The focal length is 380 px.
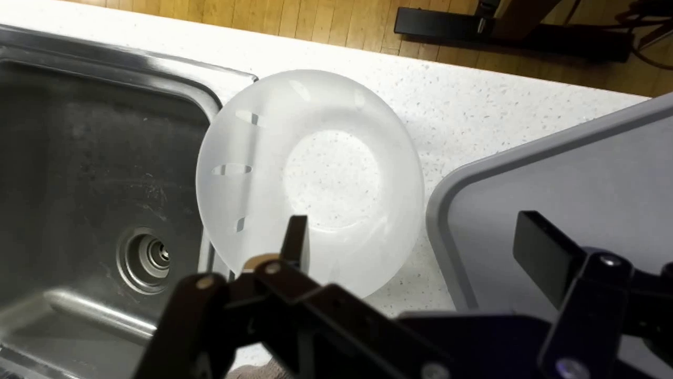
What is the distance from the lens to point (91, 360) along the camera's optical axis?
579mm

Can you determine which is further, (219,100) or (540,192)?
(219,100)

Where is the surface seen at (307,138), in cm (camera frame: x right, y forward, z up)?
(-3.4, 40.2, 4.9)

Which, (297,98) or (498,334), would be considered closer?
(498,334)

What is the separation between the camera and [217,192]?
364 mm

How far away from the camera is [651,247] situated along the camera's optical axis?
13.14 inches

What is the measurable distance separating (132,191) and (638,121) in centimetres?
66.5

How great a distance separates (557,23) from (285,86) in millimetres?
1081

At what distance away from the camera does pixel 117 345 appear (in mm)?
615

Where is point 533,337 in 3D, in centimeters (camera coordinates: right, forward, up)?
(4.3, 8.6, -3.4)

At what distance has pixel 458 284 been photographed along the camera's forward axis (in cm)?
36.6

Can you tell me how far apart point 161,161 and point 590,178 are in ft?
1.861

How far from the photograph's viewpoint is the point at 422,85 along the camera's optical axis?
367 mm

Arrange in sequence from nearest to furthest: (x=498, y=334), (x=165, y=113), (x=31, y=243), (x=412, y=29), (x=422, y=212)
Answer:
(x=498, y=334), (x=422, y=212), (x=165, y=113), (x=31, y=243), (x=412, y=29)

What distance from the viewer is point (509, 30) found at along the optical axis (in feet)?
3.401

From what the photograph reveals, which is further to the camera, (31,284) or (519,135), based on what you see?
(31,284)

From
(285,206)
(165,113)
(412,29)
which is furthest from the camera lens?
(412,29)

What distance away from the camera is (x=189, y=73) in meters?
0.429

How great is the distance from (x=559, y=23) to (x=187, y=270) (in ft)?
3.793

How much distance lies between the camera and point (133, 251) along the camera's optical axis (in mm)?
664

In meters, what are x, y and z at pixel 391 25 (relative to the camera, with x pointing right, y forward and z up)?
(0.165, 1.224, 0.510)

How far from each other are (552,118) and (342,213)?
0.216m

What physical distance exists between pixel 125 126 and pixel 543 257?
0.633 metres
